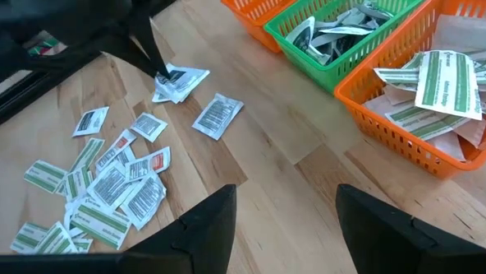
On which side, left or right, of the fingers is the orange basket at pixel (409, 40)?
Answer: Right
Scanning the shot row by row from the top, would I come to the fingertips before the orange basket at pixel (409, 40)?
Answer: No
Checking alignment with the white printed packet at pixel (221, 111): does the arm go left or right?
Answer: Left
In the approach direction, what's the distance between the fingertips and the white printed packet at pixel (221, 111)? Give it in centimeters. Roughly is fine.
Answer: 23 centimeters
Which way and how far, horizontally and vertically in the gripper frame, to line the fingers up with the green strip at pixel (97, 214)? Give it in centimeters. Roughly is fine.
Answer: Left by 21 centimeters and down by 13 centimeters
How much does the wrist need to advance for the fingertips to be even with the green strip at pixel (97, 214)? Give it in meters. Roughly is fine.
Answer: 0.17 meters
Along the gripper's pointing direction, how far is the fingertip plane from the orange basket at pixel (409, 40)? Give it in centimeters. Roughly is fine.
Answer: 16 centimeters
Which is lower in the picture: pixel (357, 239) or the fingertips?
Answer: Pixel (357, 239)
